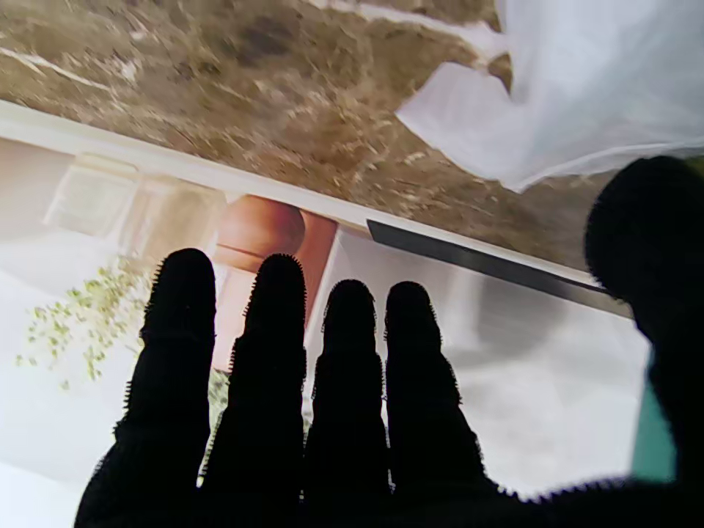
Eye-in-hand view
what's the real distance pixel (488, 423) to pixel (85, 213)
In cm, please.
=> 43.0
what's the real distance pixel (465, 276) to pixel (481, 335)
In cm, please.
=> 5.6
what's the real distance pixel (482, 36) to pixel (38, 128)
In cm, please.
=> 41.2
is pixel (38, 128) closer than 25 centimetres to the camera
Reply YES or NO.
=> NO
